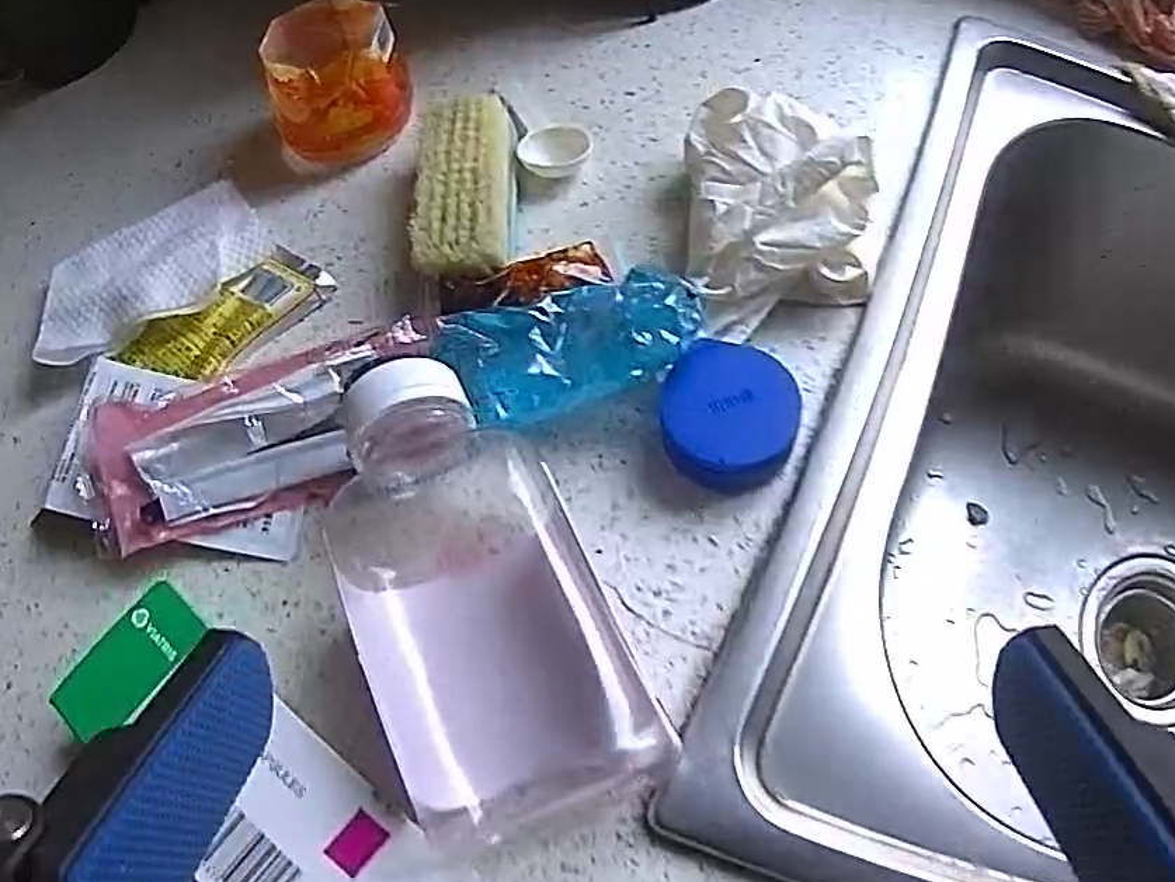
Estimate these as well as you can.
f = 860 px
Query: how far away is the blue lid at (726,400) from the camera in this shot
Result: 25.7 cm.
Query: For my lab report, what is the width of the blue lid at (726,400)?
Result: 4.1 cm.
